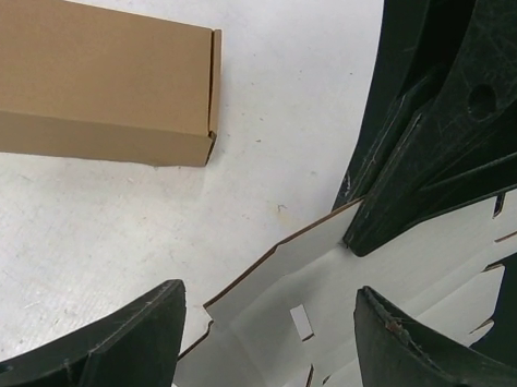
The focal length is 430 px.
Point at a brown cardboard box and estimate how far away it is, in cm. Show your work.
Position in the image: (40, 75)
Opposite edges: (67, 156), (80, 4)
Size in the image = sqrt((80 - 67)^2 + (156 - 4)^2) = 153 px
Actual size: about 10.4 cm
Depth = focal length * actual size / size in the image = 430 * 10.4 / 153 = 29.2 cm
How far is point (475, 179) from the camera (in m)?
0.150
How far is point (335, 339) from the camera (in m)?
0.218
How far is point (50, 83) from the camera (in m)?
0.272
